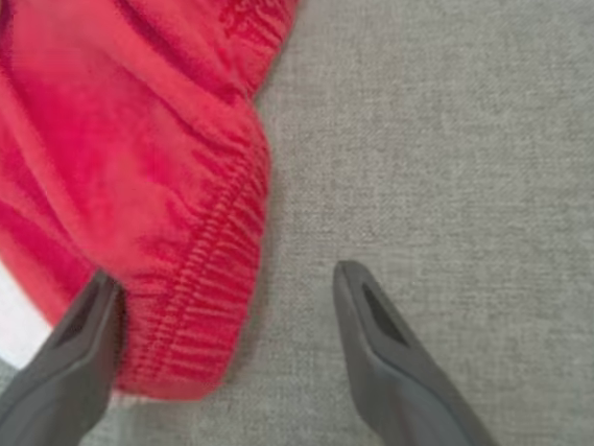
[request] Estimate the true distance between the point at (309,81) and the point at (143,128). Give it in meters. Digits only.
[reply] 0.043
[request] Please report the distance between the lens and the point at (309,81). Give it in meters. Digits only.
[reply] 0.123
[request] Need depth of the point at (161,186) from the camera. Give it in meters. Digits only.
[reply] 0.097
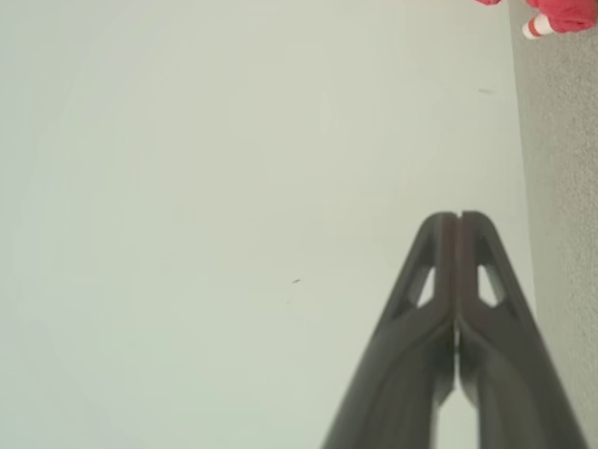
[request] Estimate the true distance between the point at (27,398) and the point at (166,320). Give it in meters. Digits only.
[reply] 0.198
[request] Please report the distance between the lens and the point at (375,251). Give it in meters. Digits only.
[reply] 0.651
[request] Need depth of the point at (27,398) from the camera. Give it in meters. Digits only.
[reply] 0.790
